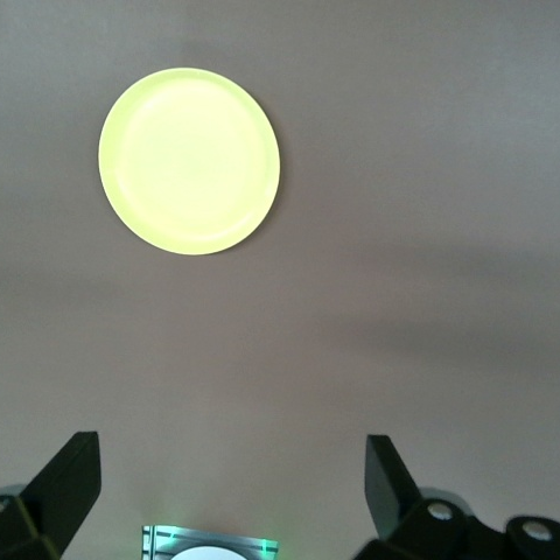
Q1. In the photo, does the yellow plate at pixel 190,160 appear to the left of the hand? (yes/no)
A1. yes

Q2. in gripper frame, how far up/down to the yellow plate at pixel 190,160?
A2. up 14.9cm

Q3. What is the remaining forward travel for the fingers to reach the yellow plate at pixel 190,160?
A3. around 32.3cm

